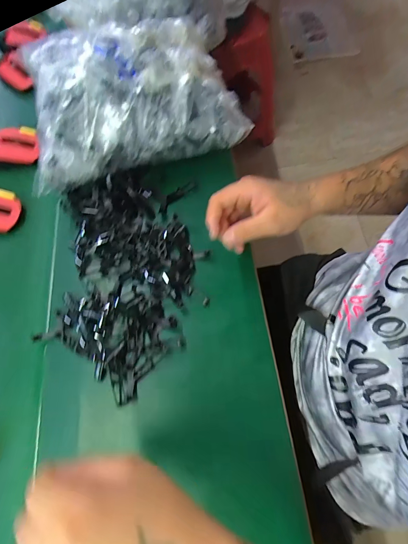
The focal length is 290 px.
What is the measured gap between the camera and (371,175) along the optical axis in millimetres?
370

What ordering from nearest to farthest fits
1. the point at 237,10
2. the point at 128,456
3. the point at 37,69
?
the point at 128,456, the point at 37,69, the point at 237,10

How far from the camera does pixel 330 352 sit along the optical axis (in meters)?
0.349

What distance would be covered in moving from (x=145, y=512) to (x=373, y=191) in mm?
400

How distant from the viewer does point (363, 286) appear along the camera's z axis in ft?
1.113

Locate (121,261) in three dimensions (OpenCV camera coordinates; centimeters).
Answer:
(-12.0, -1.5, 42.8)

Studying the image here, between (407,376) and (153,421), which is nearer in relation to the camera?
(407,376)

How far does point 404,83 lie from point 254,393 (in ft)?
5.217

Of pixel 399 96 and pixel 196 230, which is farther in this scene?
pixel 399 96

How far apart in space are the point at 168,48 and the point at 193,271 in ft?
1.009

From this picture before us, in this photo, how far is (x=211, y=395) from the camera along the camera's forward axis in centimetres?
37.6

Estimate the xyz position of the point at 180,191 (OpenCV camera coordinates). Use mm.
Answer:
(-38, -130, 480)

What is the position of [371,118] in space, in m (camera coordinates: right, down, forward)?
(0.755, -0.692, 1.333)

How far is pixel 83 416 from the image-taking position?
0.369m

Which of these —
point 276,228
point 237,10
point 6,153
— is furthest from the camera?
point 237,10

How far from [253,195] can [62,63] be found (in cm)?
30.5

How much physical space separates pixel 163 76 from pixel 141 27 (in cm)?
8.8

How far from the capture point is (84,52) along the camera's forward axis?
1.259 ft

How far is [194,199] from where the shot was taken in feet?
1.572

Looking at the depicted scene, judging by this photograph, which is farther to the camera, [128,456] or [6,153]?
[6,153]

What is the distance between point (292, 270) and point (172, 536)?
47.4 centimetres

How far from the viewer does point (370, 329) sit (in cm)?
30.2

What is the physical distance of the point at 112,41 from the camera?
386mm
